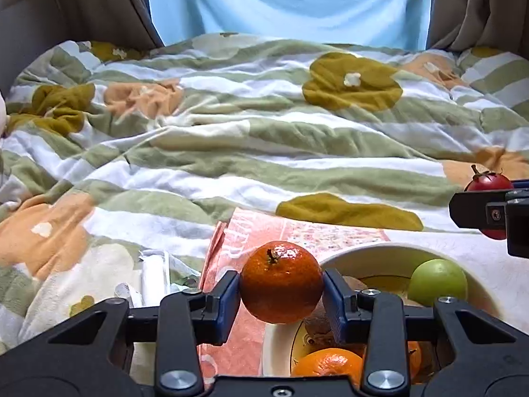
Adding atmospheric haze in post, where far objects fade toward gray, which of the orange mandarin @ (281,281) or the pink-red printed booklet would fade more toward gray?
the pink-red printed booklet
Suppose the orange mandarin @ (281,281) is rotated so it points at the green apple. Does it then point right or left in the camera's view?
right
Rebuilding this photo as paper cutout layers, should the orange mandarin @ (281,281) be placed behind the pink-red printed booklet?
no
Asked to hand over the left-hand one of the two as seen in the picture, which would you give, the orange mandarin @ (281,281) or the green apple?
the orange mandarin
